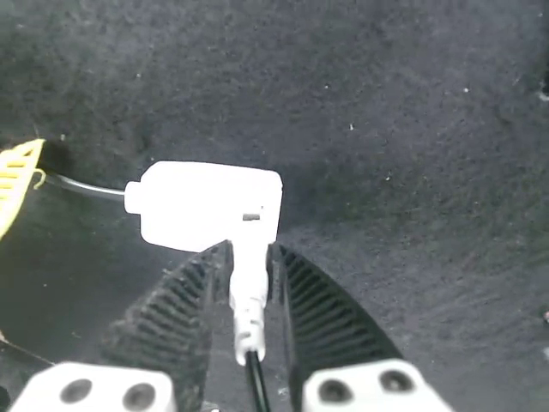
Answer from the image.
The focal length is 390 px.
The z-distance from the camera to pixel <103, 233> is 170mm.
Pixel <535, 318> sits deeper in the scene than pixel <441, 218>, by 31mm.
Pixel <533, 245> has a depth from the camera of 158mm.
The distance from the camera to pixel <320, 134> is 135mm.
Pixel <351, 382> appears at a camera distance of 76mm.
